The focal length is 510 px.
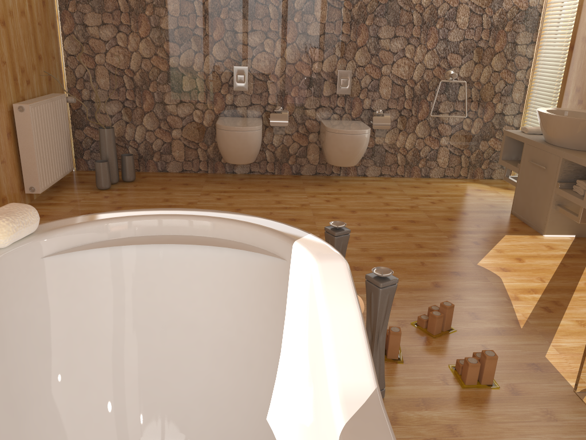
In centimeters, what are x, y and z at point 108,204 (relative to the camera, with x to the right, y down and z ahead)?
(-132, -11, 363)

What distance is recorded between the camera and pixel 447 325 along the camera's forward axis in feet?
7.18

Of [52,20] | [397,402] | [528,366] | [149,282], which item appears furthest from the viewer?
[52,20]

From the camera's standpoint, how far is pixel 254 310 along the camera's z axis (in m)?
1.38

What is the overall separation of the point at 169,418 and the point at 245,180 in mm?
3095

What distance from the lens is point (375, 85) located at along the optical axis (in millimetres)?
4371

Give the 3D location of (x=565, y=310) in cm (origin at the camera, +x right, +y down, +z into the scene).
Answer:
(130, 43, 242)

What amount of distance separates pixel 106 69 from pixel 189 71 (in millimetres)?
676

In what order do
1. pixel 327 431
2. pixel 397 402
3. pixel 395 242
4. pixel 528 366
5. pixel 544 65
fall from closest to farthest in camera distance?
1. pixel 327 431
2. pixel 397 402
3. pixel 528 366
4. pixel 395 242
5. pixel 544 65

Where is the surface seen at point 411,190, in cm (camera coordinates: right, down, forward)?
(100, -25, 429)

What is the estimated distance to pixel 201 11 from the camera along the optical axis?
4086 mm

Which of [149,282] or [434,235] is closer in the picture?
[149,282]

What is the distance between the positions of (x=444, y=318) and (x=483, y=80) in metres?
2.96

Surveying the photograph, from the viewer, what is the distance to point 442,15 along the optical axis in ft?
13.8

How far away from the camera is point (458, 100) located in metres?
4.47

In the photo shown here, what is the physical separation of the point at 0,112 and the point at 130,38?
1345 millimetres

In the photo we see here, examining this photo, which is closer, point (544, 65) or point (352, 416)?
point (352, 416)

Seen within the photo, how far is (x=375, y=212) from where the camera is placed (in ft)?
12.1

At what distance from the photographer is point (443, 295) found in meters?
2.51

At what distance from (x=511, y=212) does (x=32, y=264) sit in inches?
135

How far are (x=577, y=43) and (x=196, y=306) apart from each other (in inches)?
147

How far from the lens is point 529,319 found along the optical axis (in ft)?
7.60
